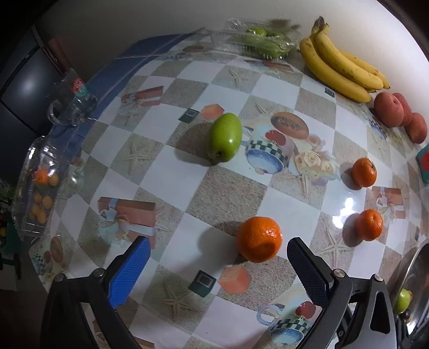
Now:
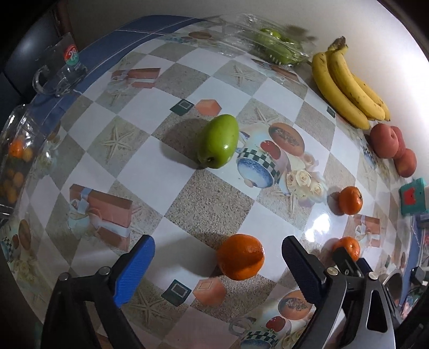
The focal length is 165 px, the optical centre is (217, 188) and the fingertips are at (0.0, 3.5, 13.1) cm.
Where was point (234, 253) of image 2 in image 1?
[251, 236]
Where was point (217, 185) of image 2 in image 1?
[230, 177]
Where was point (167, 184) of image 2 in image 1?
[185, 184]
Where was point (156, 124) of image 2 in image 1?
[169, 134]
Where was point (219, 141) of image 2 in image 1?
[224, 136]
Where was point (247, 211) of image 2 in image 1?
[261, 197]
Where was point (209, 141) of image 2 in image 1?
[214, 138]
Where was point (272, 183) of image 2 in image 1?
[282, 168]
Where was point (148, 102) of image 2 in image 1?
[158, 117]
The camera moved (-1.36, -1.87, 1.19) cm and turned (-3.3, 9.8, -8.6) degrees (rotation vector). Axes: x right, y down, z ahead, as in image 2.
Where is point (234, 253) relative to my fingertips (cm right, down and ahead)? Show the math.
Match in image 1: (251, 236)
Lens distortion: too large to triangulate
Estimated depth ~ 11.6 cm
Right of the camera ~ 1.3 cm
Down from the camera ~ 4.8 cm
From the fingertips = (right, down, depth) - fingertips = (1.3, 4.8, 11.6) - (0.0, 3.5, 13.1) = (1.3, 1.3, -1.5) cm
Would closing now pinch that exact spot? yes
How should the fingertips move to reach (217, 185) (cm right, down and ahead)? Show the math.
Match in image 1: (230, 177)
Lens distortion: small
Without the rotation = (230, 177) rotated by (3.3, -9.8, 8.6) degrees = (204, 167)
Disparity in y = 167 - 185 = -18 px
Pixels from centre = 167 - 188 = -21 px
Depth = (focal length * move down - pixels from centre * move ahead) / disparity = (165 * (-1.87) - (-21) * 1.19) / (-18) = (-308.55 - (-24.99)) / (-18) = -283.56 / (-18) = 15.8 cm
Right of the camera = (x - centre x) * depth / focal length = (217 - 217) * 15.8 / 165 = 0.0 cm
Down from the camera = (y - centre y) * depth / focal length = (185 - 188) * 15.8 / 165 = -0.3 cm
From the fingertips = (right, down, depth) - fingertips = (0.0, -0.3, 15.8) - (0.0, 3.5, 13.1) = (0.0, -3.8, 2.7) cm
Would closing now pinch that exact spot? no
